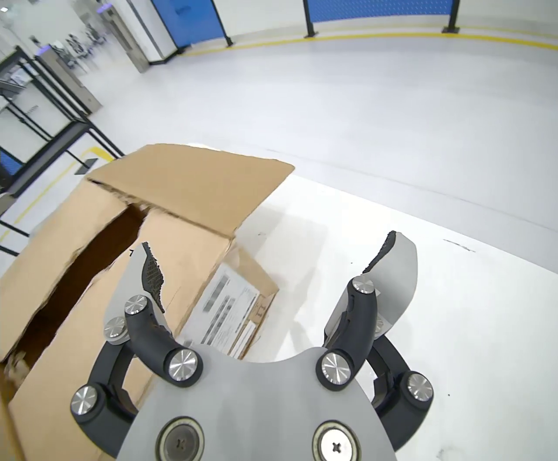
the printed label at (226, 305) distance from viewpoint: 0.2 m
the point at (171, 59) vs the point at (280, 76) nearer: the point at (280, 76)
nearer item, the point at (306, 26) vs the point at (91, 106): the point at (306, 26)
